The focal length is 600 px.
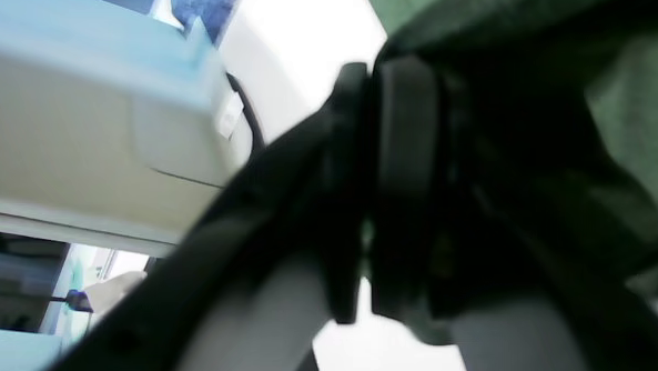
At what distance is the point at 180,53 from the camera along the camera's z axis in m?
0.979

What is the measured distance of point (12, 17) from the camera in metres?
0.824

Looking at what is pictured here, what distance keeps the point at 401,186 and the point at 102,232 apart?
458 mm

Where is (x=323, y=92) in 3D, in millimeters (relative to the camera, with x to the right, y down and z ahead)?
(-3, -77, 497)

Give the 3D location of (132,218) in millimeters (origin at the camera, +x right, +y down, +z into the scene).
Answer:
(-158, 25, 517)

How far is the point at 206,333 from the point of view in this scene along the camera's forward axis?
0.067 m

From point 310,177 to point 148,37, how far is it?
96.5 cm

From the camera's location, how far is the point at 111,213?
1.674 feet

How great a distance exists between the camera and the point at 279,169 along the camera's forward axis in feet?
0.295

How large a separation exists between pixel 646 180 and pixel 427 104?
14.8 cm

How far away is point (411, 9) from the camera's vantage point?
392 mm

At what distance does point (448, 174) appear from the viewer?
0.092 m

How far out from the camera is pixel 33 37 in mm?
795

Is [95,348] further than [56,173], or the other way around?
[56,173]

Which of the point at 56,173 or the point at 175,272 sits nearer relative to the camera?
the point at 175,272

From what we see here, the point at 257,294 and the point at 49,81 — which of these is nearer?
the point at 257,294

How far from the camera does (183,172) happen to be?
62.1 cm

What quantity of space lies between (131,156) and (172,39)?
47.6cm

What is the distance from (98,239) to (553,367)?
489mm

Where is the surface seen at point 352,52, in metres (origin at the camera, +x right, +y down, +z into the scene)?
(0.019, -0.103, 0.464)
